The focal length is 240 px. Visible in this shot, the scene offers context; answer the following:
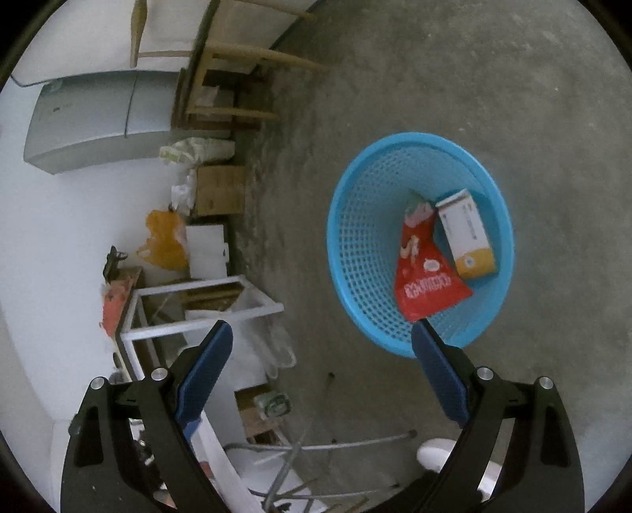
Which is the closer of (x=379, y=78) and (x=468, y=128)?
(x=468, y=128)

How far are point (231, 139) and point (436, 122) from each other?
1.432 meters

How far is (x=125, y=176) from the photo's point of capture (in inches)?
55.23

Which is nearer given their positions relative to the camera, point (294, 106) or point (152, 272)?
point (294, 106)

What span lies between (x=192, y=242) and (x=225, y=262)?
268mm

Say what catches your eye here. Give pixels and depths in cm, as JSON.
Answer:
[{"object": "red snack bag", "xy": [428, 272], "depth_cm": 34.4}, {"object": "white-and-orange carton", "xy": [468, 237], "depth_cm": 31.4}]

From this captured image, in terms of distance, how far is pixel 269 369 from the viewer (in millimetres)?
1258

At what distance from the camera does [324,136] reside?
67.4 cm

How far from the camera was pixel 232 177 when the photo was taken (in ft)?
4.034

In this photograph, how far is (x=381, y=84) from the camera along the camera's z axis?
18.53 inches

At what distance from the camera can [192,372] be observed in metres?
0.073

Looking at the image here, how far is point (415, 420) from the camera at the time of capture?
0.508 metres

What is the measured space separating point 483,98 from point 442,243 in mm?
292

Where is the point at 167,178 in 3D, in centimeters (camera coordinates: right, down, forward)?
(-127.3, -67.7, 162.8)

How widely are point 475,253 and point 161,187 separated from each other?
6.893ft

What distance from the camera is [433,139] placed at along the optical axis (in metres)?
0.198

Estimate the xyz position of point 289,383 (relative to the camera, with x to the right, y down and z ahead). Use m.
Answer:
(-0.163, 0.616, 1.098)

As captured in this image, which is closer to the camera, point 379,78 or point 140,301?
point 379,78
